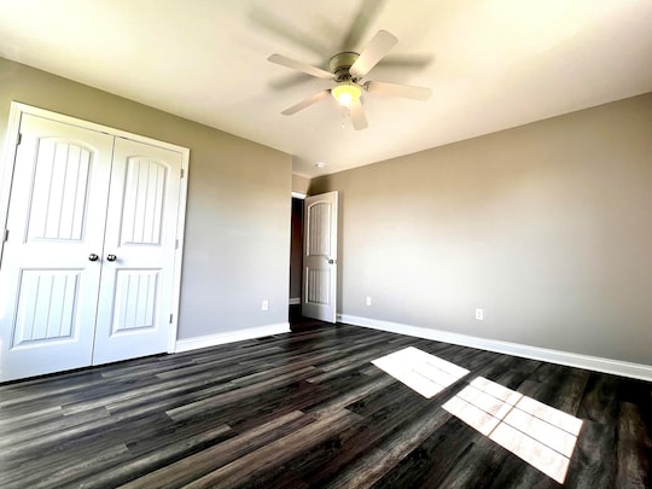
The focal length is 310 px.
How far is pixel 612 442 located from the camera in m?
1.73

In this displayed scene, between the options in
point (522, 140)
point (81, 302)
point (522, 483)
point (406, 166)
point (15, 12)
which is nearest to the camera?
point (522, 483)

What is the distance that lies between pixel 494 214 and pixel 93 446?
3.93 metres

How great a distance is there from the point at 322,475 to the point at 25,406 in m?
2.06

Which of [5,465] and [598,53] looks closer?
[5,465]

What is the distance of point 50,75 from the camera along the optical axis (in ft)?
8.65

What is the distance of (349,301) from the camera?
16.6ft

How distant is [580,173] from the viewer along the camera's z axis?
118 inches

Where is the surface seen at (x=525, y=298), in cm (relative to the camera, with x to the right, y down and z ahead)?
(214, 57, 331)

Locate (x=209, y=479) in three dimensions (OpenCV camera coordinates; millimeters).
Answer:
(-512, 1034, 1439)

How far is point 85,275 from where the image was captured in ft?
9.26

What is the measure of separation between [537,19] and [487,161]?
6.19ft

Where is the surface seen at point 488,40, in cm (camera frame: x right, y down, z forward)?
(114, -143, 208)

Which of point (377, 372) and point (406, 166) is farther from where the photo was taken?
point (406, 166)

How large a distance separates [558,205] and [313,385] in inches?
117

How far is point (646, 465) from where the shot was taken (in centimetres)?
154

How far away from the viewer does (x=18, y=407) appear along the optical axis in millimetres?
2113

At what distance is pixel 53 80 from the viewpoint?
2.65 meters

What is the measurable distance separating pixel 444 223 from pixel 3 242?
14.2ft

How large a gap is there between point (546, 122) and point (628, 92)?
2.14 ft

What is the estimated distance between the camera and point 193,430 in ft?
6.05

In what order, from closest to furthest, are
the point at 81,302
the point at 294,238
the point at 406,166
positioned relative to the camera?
the point at 81,302 < the point at 406,166 < the point at 294,238

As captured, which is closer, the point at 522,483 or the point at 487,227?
the point at 522,483
